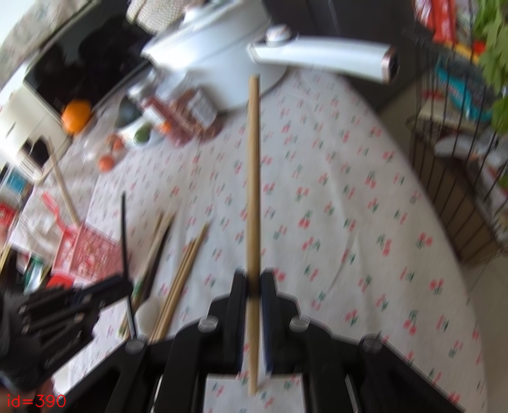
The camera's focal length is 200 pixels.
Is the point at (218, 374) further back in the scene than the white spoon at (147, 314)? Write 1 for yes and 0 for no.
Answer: 0
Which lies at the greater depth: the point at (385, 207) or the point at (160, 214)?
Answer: the point at (160, 214)
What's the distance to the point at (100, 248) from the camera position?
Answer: roughly 11.0 inches
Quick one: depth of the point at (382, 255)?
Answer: roughly 7.6 inches
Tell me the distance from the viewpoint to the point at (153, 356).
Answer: roughly 2.5 inches
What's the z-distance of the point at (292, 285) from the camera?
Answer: roughly 8.5 inches
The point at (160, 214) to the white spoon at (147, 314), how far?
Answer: roughly 5.9 inches
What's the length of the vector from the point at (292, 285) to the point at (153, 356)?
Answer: roughly 6.7 inches
